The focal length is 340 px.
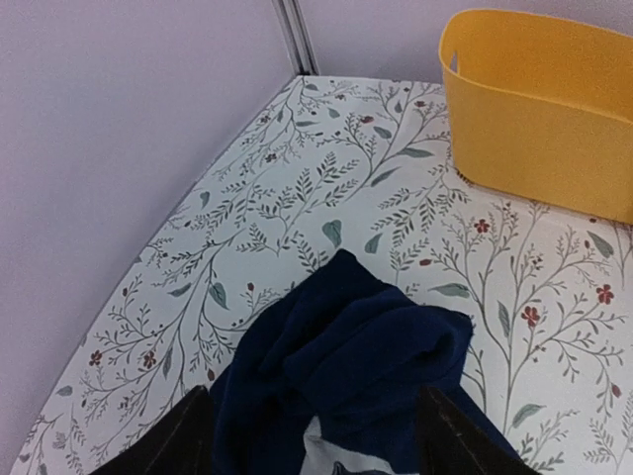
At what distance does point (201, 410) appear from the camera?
0.270 feet

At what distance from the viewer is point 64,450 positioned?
0.220m

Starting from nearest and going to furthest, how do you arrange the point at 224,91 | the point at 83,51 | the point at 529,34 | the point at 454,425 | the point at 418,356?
1. the point at 454,425
2. the point at 418,356
3. the point at 83,51
4. the point at 529,34
5. the point at 224,91

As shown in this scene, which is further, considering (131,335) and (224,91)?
(224,91)

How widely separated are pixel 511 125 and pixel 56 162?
1.303 ft

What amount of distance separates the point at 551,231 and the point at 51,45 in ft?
1.592

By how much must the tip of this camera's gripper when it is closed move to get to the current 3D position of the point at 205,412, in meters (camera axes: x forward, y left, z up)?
(-0.008, 0.032, -0.001)

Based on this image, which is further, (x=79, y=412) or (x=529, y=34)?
(x=529, y=34)

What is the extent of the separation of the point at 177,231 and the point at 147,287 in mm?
74

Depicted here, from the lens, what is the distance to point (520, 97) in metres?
0.188

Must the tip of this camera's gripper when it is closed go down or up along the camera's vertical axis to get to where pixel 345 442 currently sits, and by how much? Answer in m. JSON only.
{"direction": "down", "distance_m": 0.083}

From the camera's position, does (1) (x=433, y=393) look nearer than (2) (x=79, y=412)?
Yes

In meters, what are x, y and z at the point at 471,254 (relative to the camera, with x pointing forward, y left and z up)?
(0.257, -0.130, -0.018)

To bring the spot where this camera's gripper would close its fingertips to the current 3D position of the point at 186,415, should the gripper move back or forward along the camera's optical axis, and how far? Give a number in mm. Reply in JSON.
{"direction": "back", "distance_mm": 21}

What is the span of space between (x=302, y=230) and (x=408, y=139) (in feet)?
0.534

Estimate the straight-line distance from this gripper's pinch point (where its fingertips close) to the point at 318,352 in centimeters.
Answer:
10.6

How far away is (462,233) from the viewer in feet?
0.890

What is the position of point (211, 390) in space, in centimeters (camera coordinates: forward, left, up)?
(23.5, 8.0, -12.2)

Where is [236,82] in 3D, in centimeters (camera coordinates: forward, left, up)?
(44.1, 10.9, 21.4)

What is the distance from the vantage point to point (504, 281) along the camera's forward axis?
0.771 feet

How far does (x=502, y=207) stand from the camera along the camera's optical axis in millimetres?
276

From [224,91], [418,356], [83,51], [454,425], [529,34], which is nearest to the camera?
[454,425]

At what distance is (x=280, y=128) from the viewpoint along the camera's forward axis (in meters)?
0.431

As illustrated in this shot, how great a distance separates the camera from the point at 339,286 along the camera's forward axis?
9.84 inches

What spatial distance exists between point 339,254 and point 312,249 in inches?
1.39

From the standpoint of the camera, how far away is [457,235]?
27.2 cm

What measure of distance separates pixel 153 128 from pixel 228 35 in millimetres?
174
